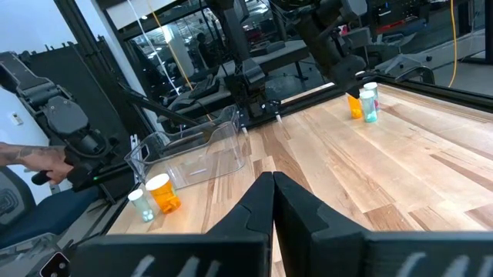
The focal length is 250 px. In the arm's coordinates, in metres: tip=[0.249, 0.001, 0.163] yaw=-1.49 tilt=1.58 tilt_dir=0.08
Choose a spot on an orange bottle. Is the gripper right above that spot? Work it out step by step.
Orange bottle: pixel (159, 185)
Where the gripper would land: below the image
Error right in the image ≈ -0.227 m
Error up in the image ≈ 0.299 m
Image right, in the arm's axes = (cos(yaw), sin(yaw)) = (cos(-1.49), sin(-1.49)) = (0.081, -0.997)
Image up, in the arm's axes = (-sin(yaw), cos(yaw)) = (0.997, 0.081)
Move = error right × image right + error up × image up = -0.227 × (0.081, -0.997) + 0.299 × (0.997, 0.081) = (0.280, 0.251) m
Goal = tip + move = (0.249, 0.001) + (0.280, 0.251) = (0.529, 0.252) m
Distance to move = √(0.280² + 0.251²) = 0.376 m
Lined up (within 0.02 m)? 0.376 ≥ 0.02, so no
